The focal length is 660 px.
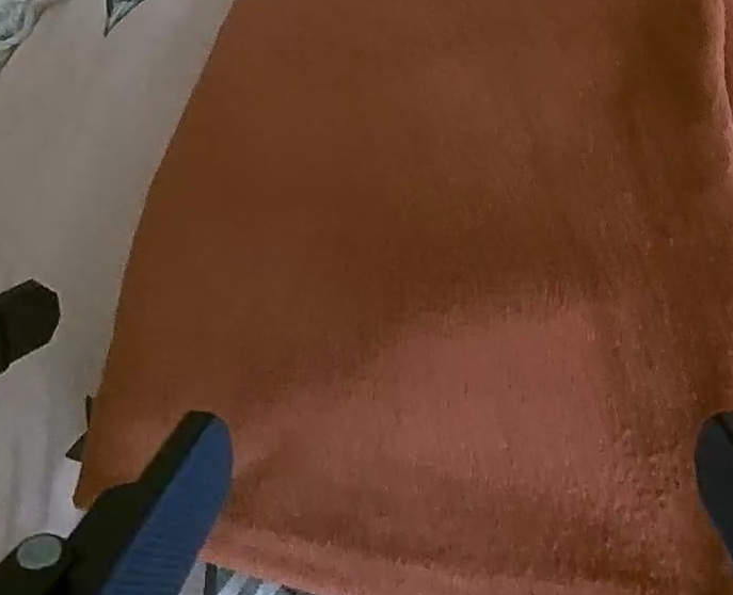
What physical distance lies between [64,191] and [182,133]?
0.486ft

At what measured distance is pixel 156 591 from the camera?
8.6cm

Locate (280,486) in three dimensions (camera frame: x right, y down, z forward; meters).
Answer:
(-0.029, 0.061, 0.207)

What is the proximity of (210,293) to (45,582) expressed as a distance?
16.9 cm

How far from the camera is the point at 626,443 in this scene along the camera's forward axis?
0.169 metres

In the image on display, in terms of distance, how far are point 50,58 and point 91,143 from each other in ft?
0.416

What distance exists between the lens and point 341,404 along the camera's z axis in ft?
0.671

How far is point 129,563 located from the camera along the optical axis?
81 mm

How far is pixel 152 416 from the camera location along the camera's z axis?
0.232m

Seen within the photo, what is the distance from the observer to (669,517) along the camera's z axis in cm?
16.0

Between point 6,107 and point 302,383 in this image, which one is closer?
point 302,383

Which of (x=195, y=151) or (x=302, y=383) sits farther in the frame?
(x=195, y=151)

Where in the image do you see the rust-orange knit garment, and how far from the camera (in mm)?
(469, 222), 205 mm

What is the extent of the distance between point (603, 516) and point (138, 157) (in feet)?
0.999

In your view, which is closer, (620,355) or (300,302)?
(620,355)

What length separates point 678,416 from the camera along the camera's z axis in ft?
0.534

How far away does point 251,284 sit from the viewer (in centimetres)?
23.2

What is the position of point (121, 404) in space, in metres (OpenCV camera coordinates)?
(-0.095, 0.042, 0.242)
